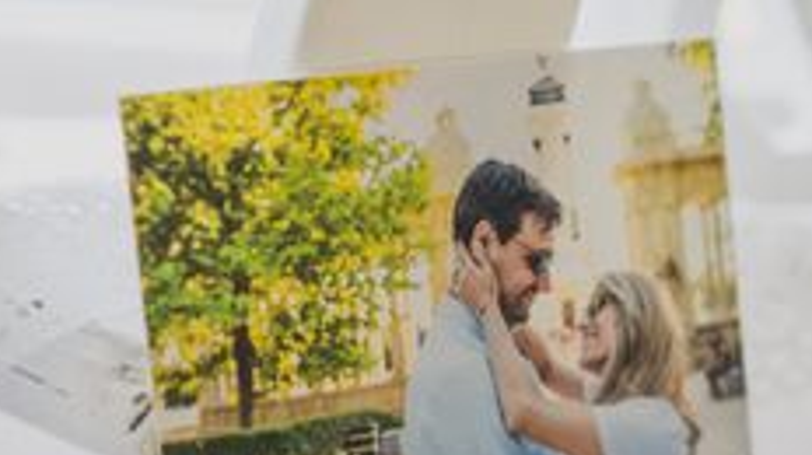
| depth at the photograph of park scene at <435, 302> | 718 millimeters |
